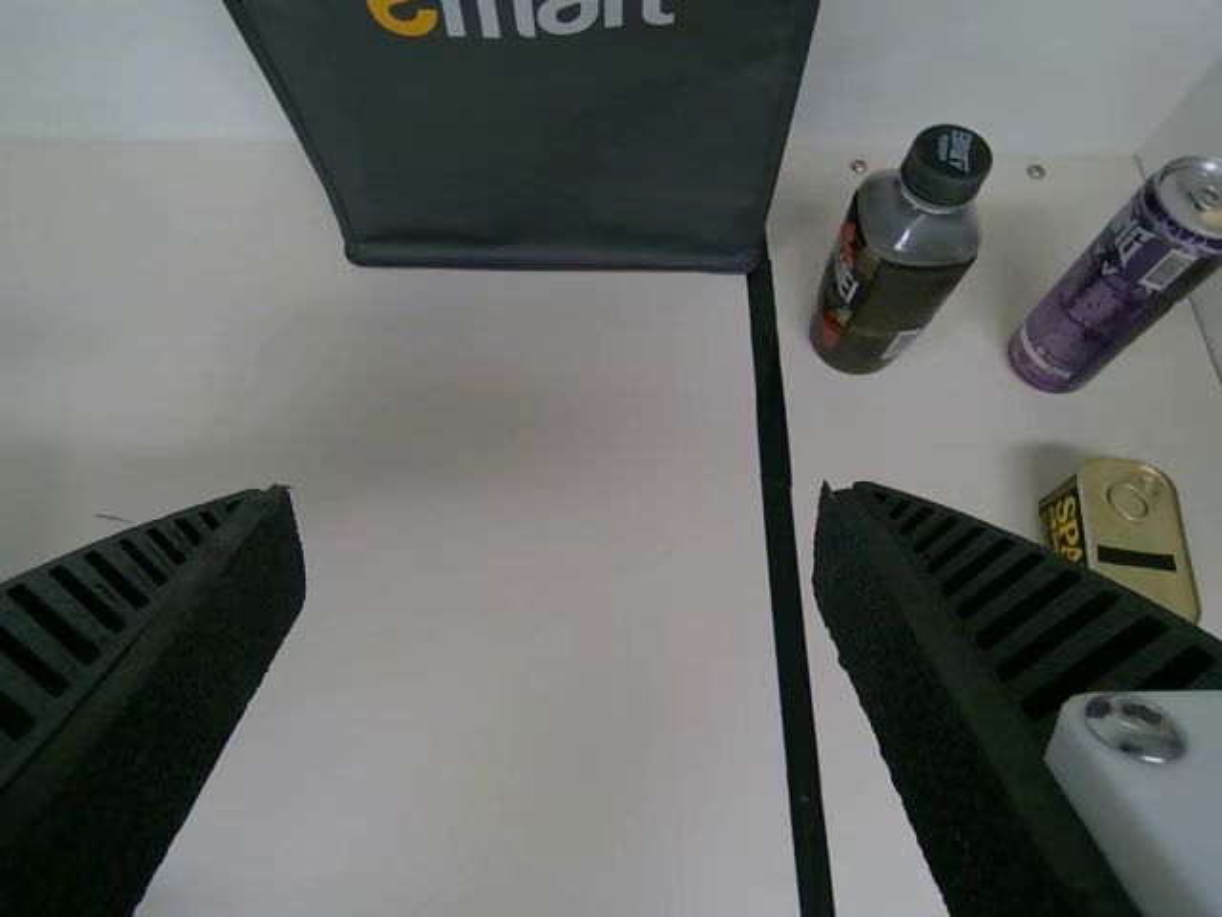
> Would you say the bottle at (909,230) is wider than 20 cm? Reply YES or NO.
NO
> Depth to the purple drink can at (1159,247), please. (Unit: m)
The depth is 0.383 m.
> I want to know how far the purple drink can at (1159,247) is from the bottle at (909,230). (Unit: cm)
It comes to 12.7 cm.
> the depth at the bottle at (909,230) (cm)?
About 39.3 cm.
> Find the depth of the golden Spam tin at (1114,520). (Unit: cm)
Estimated at 41.7 cm.
